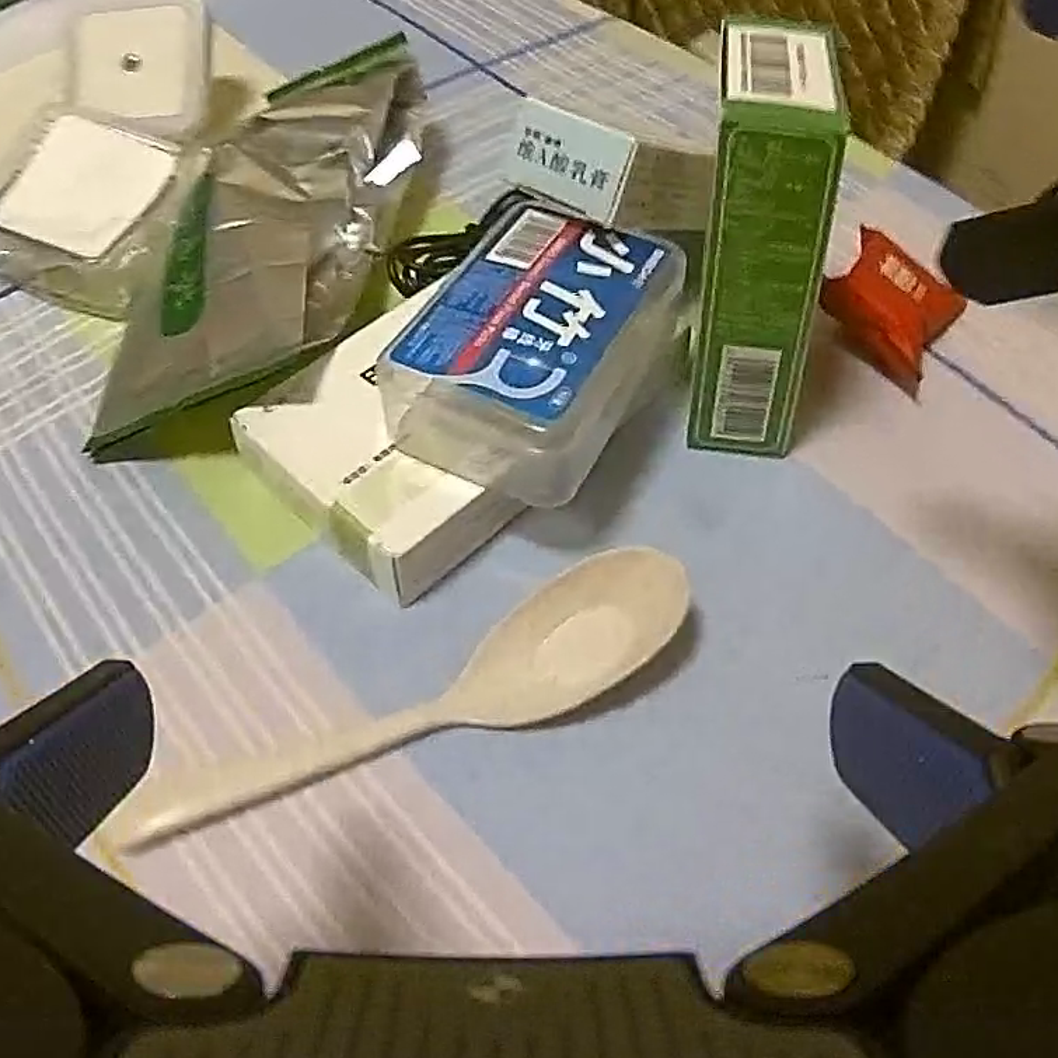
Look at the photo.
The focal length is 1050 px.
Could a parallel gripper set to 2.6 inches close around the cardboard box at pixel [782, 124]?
Yes.
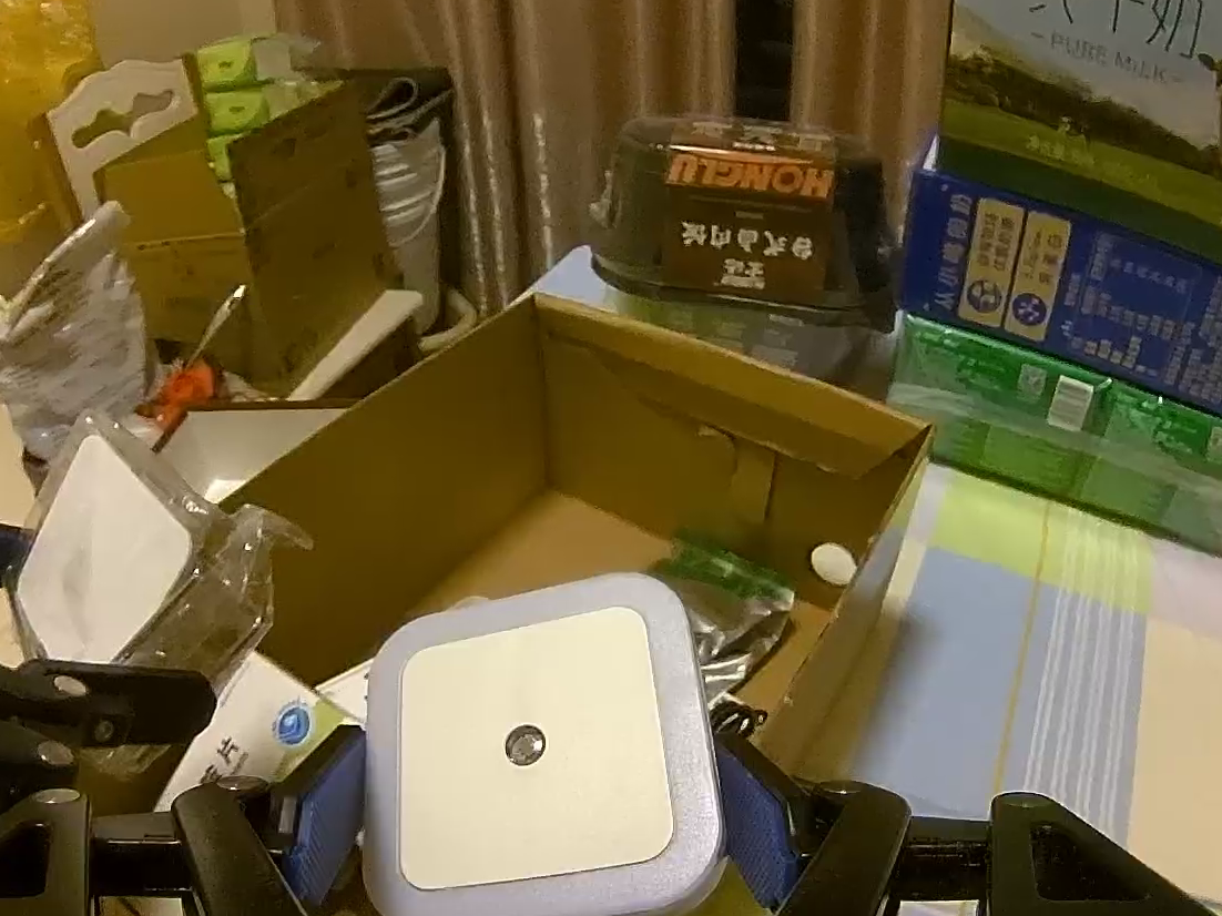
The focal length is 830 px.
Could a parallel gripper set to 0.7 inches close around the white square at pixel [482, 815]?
No.
